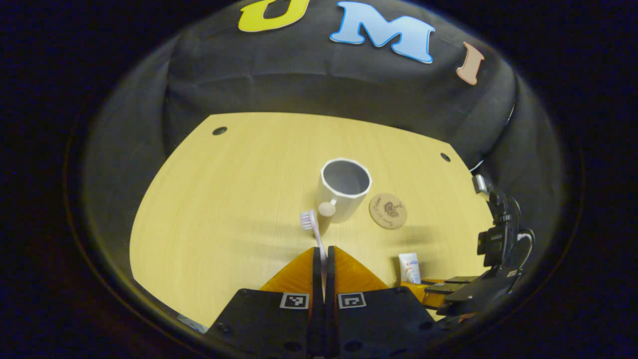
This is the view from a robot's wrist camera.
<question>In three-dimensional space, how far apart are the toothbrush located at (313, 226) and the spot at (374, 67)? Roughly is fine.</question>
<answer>Just about 63 cm.</answer>
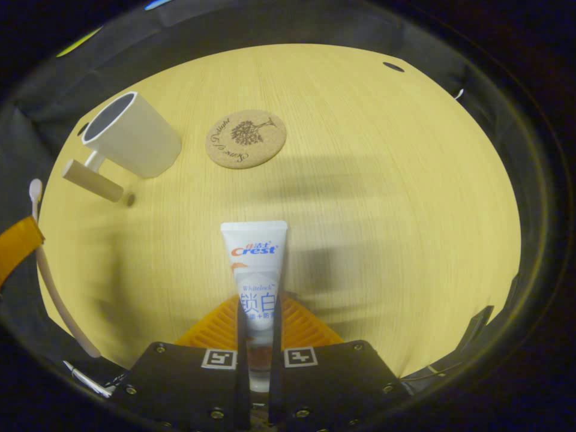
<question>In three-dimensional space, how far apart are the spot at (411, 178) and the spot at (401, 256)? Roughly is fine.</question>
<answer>Just about 9 cm.</answer>
